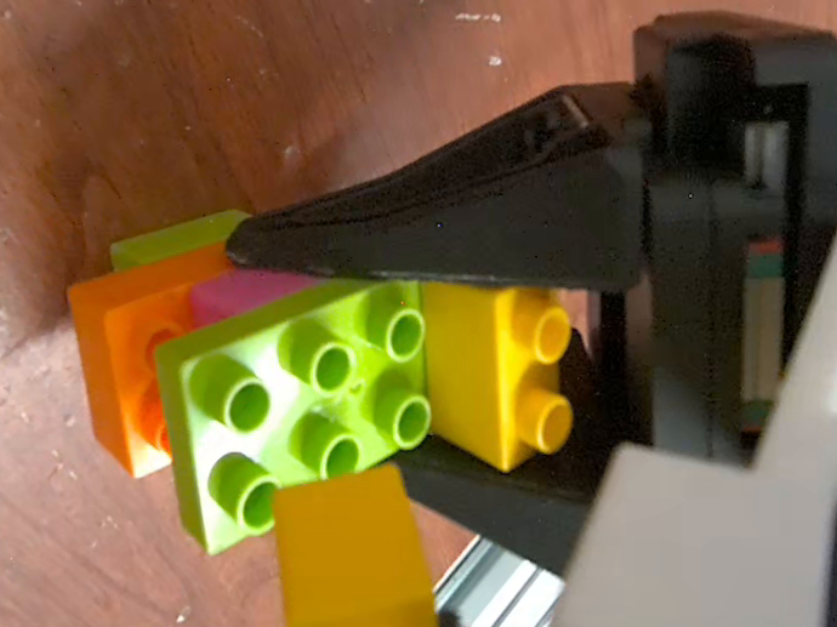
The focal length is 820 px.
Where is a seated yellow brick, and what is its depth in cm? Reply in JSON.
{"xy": [500, 332], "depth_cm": 14.5}
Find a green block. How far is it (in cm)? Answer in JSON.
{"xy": [289, 387], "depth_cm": 14.5}
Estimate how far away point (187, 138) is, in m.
0.19
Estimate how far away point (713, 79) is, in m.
0.14
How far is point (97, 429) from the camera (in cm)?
16.3
